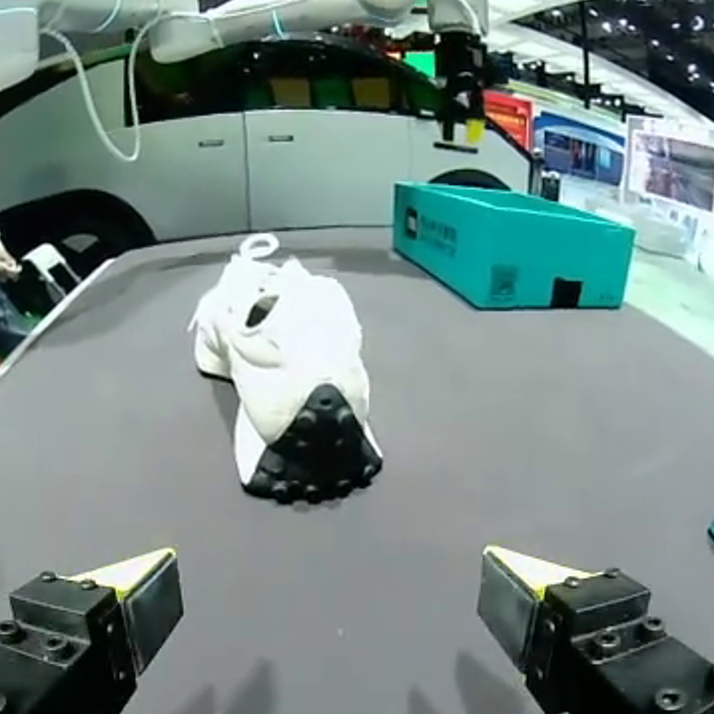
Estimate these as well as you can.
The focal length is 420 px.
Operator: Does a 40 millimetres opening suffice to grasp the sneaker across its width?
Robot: No.
